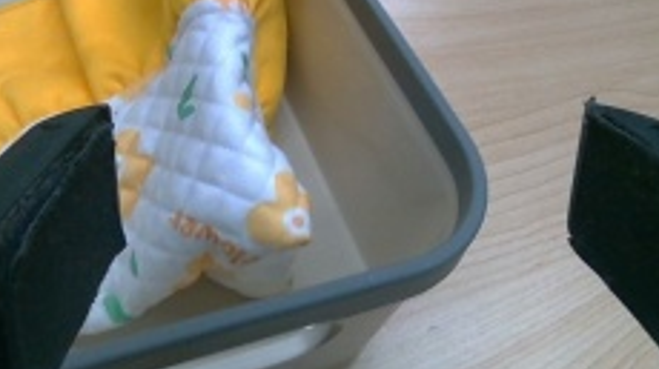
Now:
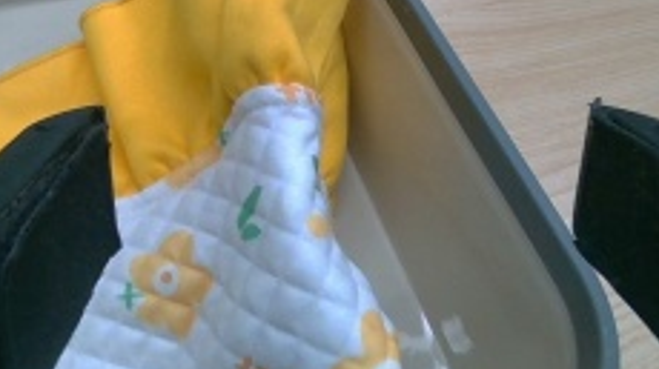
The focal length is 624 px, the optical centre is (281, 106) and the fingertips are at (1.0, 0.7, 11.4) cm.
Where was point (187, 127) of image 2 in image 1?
[141, 52]
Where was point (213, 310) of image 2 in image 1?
[153, 186]
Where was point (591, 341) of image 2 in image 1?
[466, 188]
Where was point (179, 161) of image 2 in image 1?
[132, 80]
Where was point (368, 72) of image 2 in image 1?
[304, 24]
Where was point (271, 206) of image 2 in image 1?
[205, 87]
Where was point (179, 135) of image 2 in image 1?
[133, 59]
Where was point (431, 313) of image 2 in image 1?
[350, 223]
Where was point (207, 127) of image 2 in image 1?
[158, 50]
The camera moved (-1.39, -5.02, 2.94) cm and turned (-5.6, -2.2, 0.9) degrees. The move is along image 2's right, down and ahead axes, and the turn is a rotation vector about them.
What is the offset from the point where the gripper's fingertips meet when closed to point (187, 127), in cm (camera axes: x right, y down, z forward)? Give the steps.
In image 1: (141, 52)
Lens distortion: small
With the camera's turn undone = (141, 52) rotated by (5.6, 2.2, -0.9) degrees = (163, -7)
Shift in y = -7 - 127 = -134 px
Pixels from centre = -7 - 106 = -113 px
Depth = (focal length * move down - pixels from centre * move ahead) / shift = (624 * (-5.02) - (-113) * 2.94) / (-134) = (-3132.48 - (-332.22)) / (-134) = -2800.26 / (-134) = 20.9 cm
Right of the camera = (x - centre x) * depth / focal length = (187 - 281) * 20.9 / 624 = -3.1 cm
Down from the camera = (y - centre y) * depth / focal length = (127 - 106) * 20.9 / 624 = 0.7 cm
Offset = (right, down, depth) - fingertips = (-3.1, 0.7, 20.9) - (1.0, 0.7, 11.4) = (-4.1, 0.0, 9.5) cm
Between the fingers? no
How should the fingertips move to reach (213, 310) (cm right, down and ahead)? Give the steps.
In image 1: (153, 186)
Lens distortion: small
With the camera's turn undone = (153, 186) rotated by (5.6, 2.2, -0.9) degrees = (179, 126)
Shift in y = 126 - 310 = -184 px
Pixels from centre = 126 - 106 = 20 px
Depth = (focal length * move down - pixels from centre * move ahead) / shift = (624 * (-5.02) - 20 * 2.94) / (-184) = (-3132.48 - 58.8) / (-184) = -3191.28 / (-184) = 17.3 cm
Right of the camera = (x - centre x) * depth / focal length = (213 - 281) * 17.3 / 624 = -1.9 cm
Down from the camera = (y - centre y) * depth / focal length = (310 - 106) * 17.3 / 624 = 5.7 cm
Offset = (right, down, depth) - fingertips = (-1.9, 5.7, 17.3) - (1.0, 0.7, 11.4) = (-2.9, 5.0, 5.9) cm
Between the fingers? no
